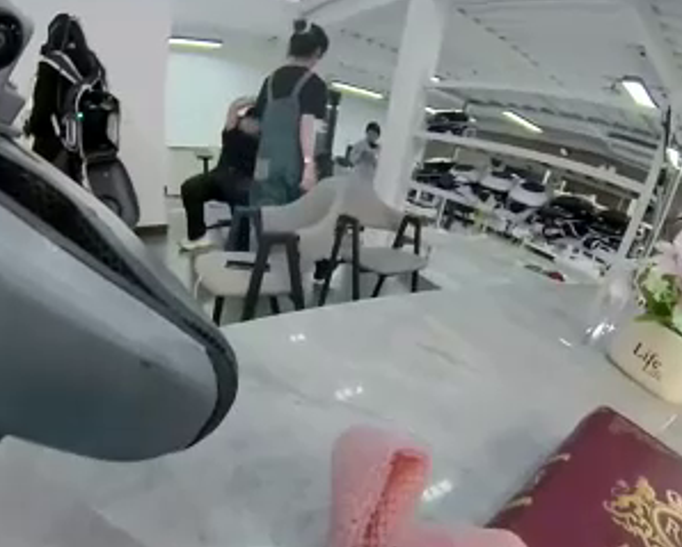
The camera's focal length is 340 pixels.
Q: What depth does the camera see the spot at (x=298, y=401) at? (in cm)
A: 22.6 cm
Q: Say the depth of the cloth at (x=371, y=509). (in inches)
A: 2.9 in
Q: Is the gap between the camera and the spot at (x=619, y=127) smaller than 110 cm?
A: no
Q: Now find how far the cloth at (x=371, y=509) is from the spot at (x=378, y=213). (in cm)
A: 189.0 cm
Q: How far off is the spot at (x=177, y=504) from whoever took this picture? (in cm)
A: 13.8 cm
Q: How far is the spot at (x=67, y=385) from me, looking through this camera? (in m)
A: 0.041 m
